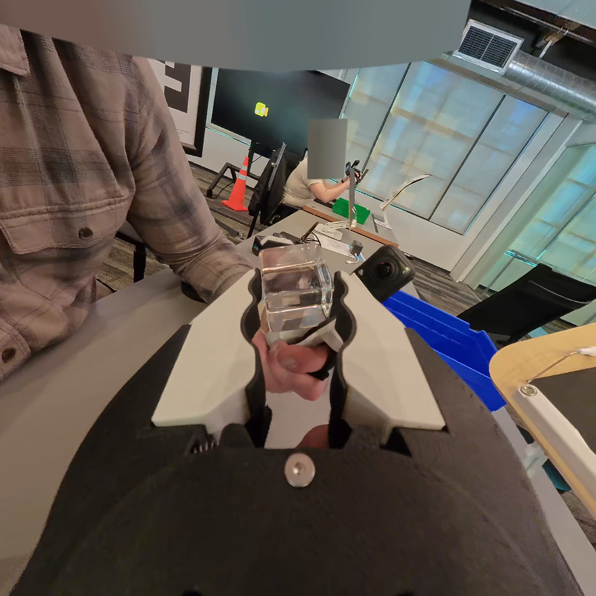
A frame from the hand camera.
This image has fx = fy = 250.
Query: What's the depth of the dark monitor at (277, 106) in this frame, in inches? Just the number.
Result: 127.7
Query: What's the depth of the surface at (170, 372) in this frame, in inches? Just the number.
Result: 2.9
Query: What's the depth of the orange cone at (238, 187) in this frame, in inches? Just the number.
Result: 137.7
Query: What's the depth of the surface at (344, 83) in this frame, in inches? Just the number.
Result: 118.4
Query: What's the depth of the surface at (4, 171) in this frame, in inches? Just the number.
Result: 7.9
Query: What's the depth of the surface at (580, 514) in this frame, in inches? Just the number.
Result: 50.4
